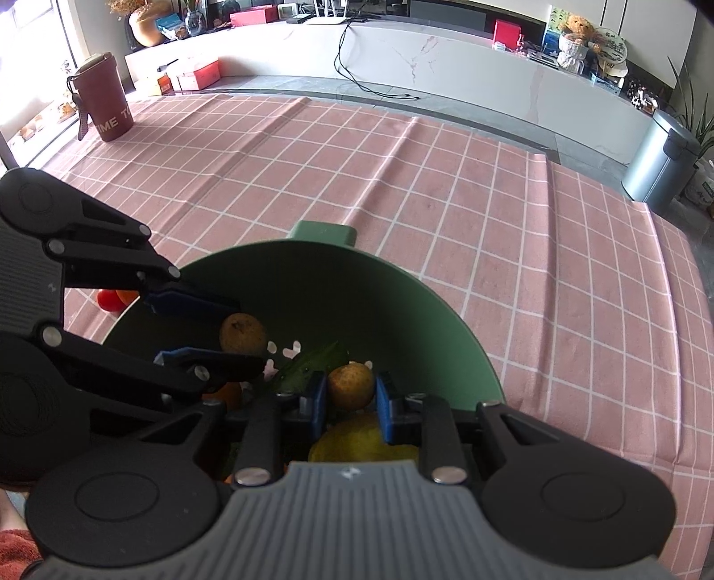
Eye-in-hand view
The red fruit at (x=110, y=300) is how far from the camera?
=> 22 cm.
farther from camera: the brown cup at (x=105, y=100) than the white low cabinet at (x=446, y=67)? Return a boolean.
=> False
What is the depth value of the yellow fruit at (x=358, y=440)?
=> 14 cm.
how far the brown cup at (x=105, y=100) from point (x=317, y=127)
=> 39 cm.
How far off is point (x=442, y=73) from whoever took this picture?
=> 121 cm.
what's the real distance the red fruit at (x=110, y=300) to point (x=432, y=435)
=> 27 cm.
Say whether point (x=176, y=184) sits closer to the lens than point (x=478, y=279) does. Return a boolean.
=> False
